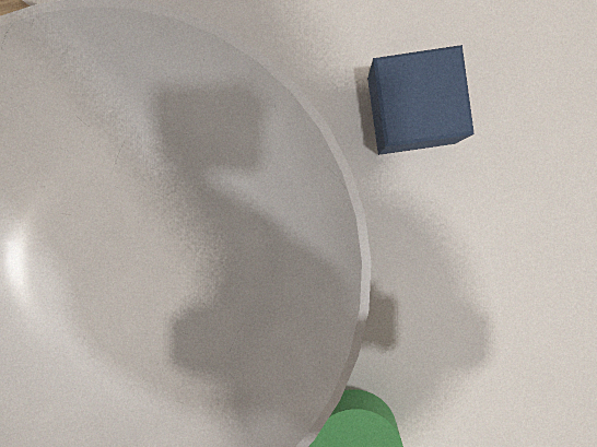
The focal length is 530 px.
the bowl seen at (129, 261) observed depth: 22cm
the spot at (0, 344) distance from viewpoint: 21cm
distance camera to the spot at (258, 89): 18cm
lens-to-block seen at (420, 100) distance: 18cm
